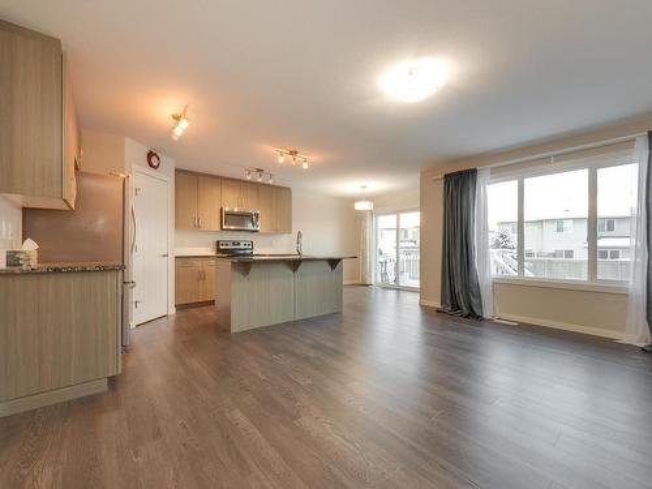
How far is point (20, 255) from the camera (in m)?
1.985
